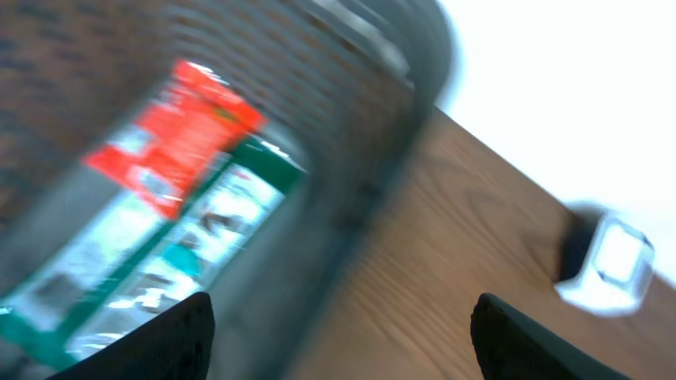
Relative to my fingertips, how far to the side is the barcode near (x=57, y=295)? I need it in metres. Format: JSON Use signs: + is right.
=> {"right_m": -0.268}
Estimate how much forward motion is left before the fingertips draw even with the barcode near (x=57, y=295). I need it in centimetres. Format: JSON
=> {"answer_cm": 17.4}
